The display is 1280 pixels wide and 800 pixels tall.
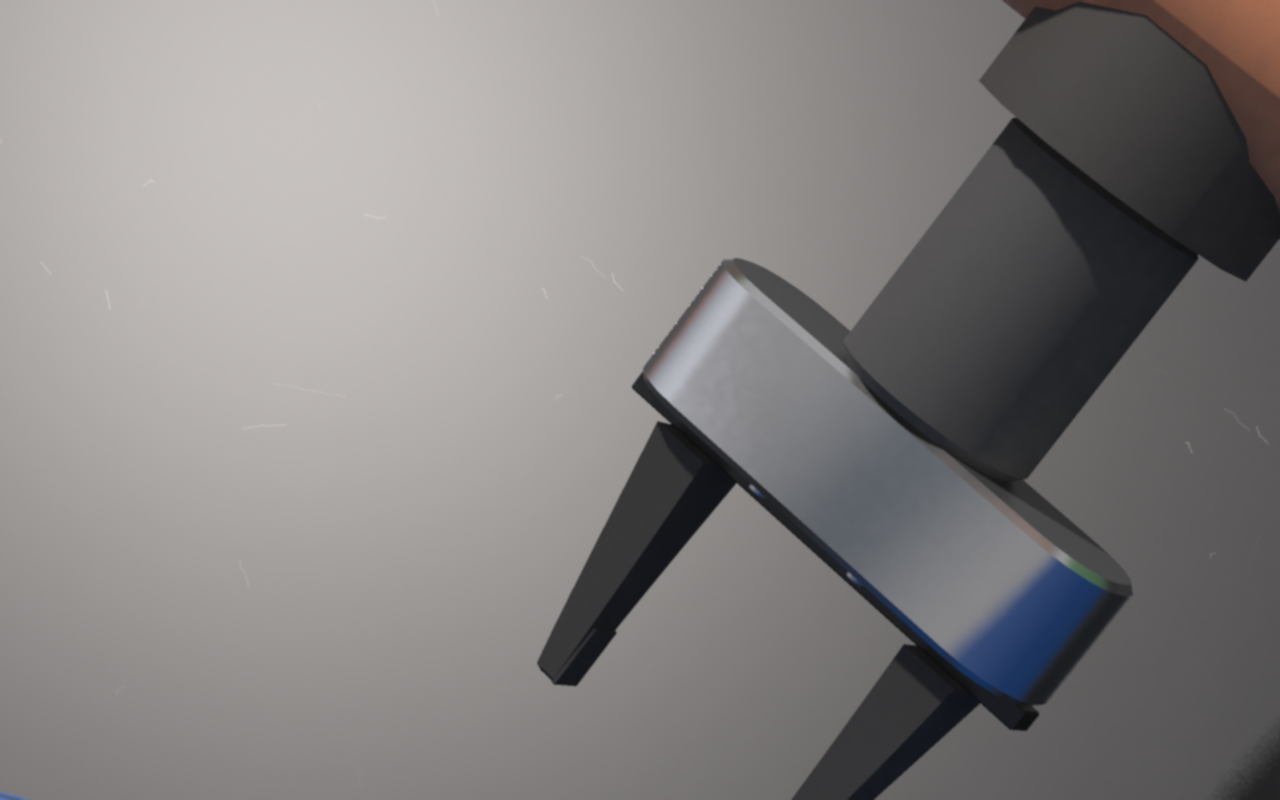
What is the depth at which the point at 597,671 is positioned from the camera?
3.485 feet

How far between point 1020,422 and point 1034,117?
0.242 ft

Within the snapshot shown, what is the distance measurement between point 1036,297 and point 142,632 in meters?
0.353

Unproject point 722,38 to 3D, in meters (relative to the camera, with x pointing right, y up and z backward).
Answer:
(0.027, 0.118, -1.151)

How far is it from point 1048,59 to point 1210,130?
0.138 ft

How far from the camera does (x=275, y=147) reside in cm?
113.5

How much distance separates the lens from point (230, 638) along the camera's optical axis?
1.067 meters

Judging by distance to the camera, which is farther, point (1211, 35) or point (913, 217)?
point (913, 217)

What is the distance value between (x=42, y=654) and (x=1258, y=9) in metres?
0.451

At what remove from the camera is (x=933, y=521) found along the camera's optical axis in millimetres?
837

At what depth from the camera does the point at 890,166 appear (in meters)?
1.132

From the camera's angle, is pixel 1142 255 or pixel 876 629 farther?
pixel 876 629

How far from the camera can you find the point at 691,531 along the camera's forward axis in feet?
2.952

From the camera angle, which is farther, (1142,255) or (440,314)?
(440,314)

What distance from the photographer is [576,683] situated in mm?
906

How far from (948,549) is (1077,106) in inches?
4.27

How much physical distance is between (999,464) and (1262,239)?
8.2 cm

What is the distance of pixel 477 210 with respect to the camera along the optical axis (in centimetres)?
112.6

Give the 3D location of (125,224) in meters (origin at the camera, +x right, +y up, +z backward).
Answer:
(-0.164, 0.056, -1.124)

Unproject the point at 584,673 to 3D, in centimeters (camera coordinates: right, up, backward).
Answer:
(-1.4, -7.0, -90.6)

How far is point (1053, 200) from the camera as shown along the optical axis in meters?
0.827
